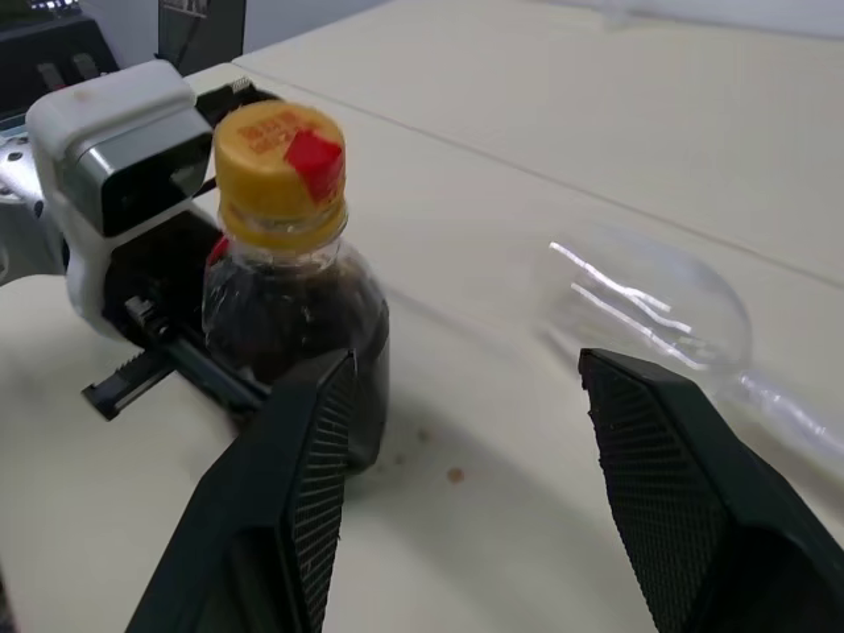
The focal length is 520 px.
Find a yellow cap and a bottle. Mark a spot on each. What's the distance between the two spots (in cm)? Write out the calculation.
Yellow cap: at (280, 152), depth ≈ 11.4 cm
Bottle: at (292, 296), depth ≈ 14.1 cm
Difference in the image plane ≈ 3.1 cm
Depth difference = 14.1 − 11.4 = 2.7 cm
Straight-line distance = √(difference in the image plane² + depth difference²) = √(3.1² + 2.7²) = 4.1 cm
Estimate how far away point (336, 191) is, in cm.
12.3
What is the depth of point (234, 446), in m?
0.069
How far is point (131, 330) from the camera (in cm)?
19.7
